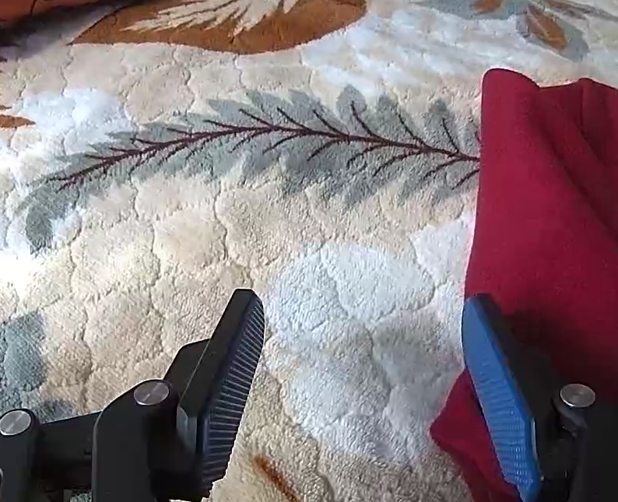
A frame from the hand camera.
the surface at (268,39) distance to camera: 0.24 meters
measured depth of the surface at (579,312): 0.13 meters
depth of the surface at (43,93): 0.22 meters
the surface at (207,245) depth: 0.17 meters
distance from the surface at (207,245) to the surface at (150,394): 0.09 meters
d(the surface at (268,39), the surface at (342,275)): 0.15 meters
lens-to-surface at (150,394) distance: 0.08 meters
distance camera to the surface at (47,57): 0.24 meters
